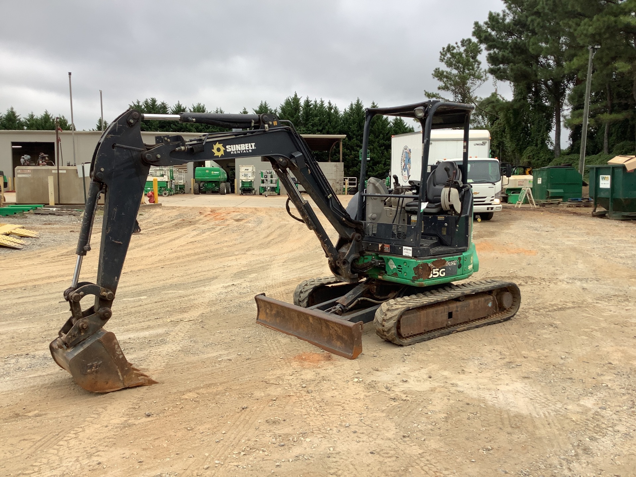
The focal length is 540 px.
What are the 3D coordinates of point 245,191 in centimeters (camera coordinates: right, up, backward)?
(-492, 321, -3706)

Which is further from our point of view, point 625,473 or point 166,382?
point 166,382

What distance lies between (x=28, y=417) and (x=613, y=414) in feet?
15.7

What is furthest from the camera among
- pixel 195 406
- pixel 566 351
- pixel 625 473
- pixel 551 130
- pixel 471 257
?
pixel 551 130

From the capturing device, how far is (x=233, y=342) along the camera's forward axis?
6371 mm

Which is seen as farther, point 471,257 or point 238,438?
point 471,257

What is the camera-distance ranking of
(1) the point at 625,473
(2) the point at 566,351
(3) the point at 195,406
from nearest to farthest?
(1) the point at 625,473
(3) the point at 195,406
(2) the point at 566,351

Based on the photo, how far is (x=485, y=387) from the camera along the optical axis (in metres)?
5.07

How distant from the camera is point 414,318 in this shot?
6.27 m

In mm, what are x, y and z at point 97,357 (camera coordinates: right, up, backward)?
(-1866, -1010, -4621)

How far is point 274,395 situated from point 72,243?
11.0m

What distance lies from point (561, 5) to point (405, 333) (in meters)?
33.5

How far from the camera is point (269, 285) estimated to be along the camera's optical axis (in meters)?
9.67

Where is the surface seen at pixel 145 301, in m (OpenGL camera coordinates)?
(-2.65, -0.97, -8.37)

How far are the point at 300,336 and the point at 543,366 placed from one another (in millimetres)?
2651

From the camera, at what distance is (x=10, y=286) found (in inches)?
372

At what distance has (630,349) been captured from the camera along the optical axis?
20.1ft

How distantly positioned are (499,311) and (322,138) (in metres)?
33.5

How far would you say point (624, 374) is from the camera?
539 cm

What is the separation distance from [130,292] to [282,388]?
192 inches

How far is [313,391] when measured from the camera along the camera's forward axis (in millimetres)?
4918

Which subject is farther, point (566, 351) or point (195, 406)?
point (566, 351)

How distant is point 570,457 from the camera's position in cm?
385
